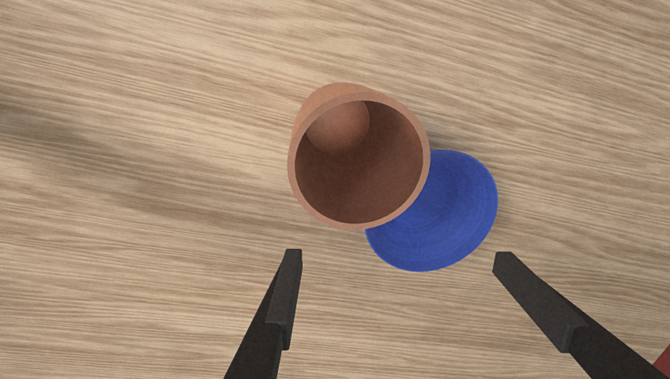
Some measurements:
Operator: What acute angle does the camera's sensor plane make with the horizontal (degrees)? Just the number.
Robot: 24
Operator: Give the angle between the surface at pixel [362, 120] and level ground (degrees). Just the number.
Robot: 0
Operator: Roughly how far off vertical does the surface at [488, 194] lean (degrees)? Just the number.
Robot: 23
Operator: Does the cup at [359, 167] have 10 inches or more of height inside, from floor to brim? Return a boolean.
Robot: false
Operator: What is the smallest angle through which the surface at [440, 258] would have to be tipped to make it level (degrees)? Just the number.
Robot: 66
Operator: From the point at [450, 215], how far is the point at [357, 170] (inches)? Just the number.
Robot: 6
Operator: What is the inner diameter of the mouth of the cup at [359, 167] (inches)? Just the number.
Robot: 3
